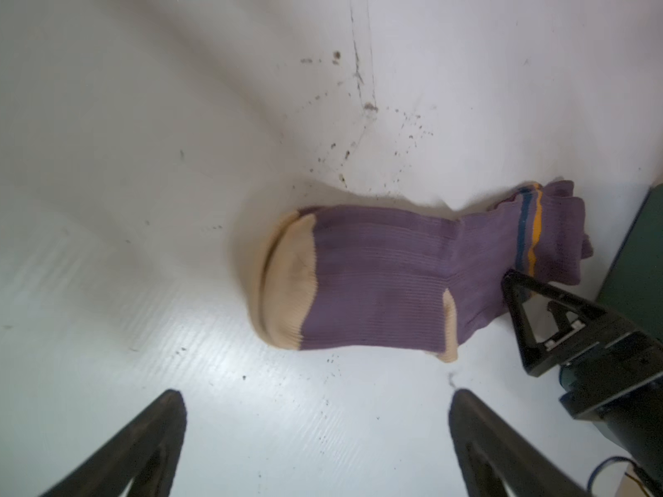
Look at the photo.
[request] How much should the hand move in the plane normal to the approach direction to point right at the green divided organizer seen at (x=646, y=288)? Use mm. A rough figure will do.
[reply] right by 380 / down by 94
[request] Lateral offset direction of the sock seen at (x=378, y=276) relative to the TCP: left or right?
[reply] right
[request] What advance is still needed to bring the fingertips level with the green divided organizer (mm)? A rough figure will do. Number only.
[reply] 198
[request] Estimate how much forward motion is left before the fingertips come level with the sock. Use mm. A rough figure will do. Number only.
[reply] 91
